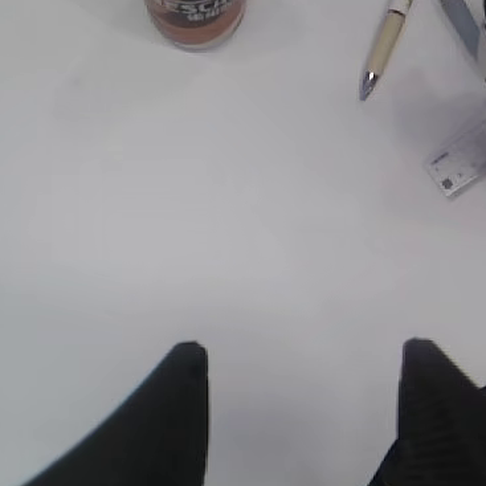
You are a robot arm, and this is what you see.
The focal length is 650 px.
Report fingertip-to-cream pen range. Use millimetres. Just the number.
318
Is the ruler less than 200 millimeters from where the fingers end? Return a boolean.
False
